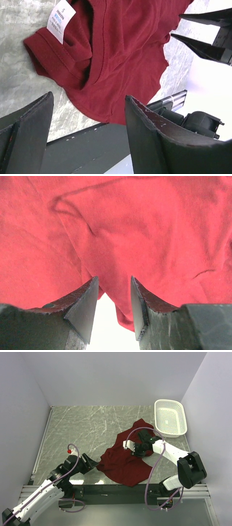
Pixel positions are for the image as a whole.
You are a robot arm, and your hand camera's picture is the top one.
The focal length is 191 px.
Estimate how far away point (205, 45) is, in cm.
31.8
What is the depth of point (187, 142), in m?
0.060
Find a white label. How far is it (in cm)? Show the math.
Position in the image: (60, 21)
Opposite edges: (53, 35), (67, 2)
Apparent span = √((67 − 53)² + (35 − 2)²) = 36 px
Actual span ≈ 3.2 cm
Distance from the camera = focal length × actual span ÷ apparent span = 191 × 3.2 ÷ 36 = 17.0 cm
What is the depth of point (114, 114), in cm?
35.3
